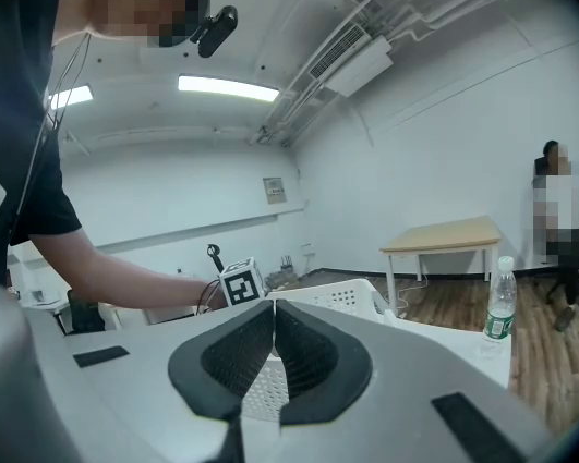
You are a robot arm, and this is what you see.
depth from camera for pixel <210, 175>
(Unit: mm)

2632 millimeters

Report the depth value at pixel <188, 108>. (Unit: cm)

192.4 centimeters

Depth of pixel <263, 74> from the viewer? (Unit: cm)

187.2 centimeters

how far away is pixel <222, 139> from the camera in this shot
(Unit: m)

2.789 meters

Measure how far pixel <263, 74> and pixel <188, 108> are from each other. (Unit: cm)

130.2 centimeters

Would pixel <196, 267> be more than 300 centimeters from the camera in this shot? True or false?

false

